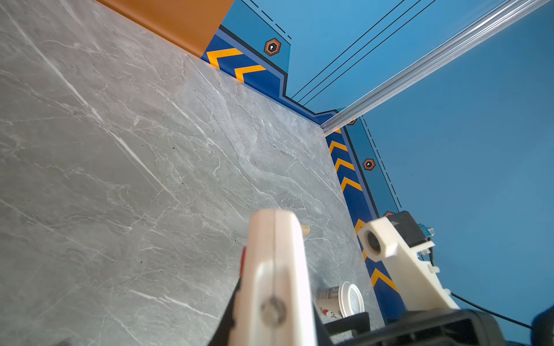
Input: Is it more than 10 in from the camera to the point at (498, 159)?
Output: Yes
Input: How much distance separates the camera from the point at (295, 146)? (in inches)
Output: 24.4
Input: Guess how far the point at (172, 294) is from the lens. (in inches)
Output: 9.9
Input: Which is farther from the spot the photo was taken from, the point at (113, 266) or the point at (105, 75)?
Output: point at (105, 75)
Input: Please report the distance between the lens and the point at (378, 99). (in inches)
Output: 29.0
